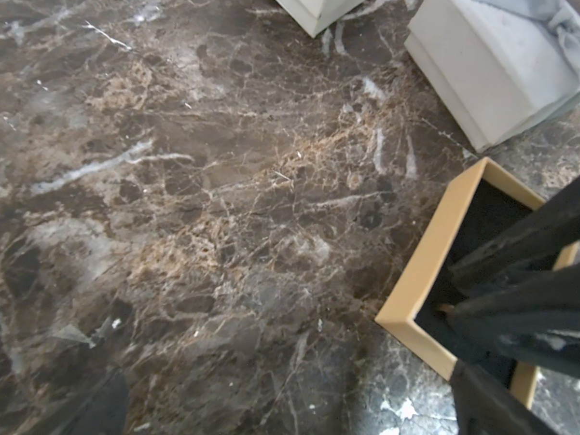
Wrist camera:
fingers to the tan box seen at column 406, row 299 forward along the gripper's axis - 2.7 centimeters
fingertip-to-tan box seen at column 406, row 299 lateral offset - 4.3 centimeters right
